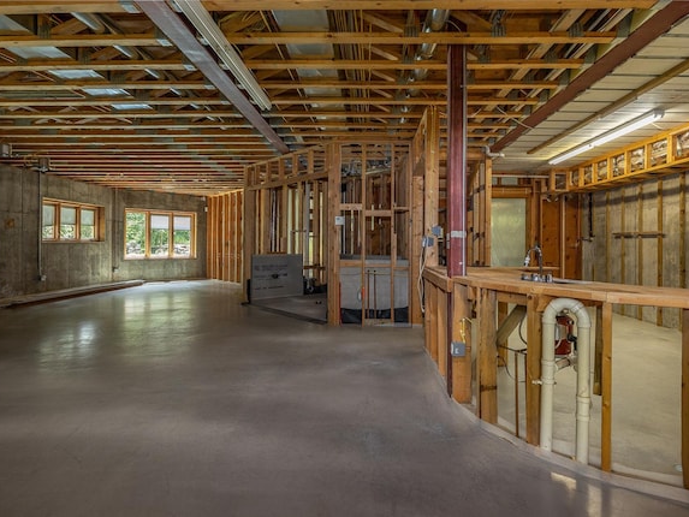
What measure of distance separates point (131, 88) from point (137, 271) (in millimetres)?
9469

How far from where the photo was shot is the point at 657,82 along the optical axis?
4.23 meters

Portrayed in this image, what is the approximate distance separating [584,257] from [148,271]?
11835 millimetres

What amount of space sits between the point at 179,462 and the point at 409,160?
5390mm

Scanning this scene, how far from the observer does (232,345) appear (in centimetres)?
518

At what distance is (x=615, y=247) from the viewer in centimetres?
785

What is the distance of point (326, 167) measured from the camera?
677 centimetres

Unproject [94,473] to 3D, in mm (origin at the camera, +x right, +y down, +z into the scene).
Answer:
(-1321, 1132, 2246)

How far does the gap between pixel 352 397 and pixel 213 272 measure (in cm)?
1181

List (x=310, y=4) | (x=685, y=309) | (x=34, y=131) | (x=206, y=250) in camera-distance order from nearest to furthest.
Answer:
(x=685, y=309) → (x=310, y=4) → (x=34, y=131) → (x=206, y=250)

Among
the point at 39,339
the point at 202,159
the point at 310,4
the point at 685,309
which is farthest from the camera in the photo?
the point at 202,159

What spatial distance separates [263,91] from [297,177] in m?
2.76

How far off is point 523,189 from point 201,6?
786 cm

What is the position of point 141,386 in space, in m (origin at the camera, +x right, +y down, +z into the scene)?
(-1.73, 1.09, 3.63)

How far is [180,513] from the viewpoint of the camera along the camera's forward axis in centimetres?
191

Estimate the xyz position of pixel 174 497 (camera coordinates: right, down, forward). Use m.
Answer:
(-0.81, 1.14, 2.04)

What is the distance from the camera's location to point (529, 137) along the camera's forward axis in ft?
20.9

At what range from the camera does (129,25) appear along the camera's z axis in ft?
11.9

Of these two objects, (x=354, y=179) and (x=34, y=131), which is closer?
(x=34, y=131)

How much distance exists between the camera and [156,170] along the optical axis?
10.0 meters

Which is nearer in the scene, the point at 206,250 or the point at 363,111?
the point at 363,111

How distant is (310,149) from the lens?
731 cm

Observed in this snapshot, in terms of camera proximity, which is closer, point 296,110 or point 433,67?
point 433,67
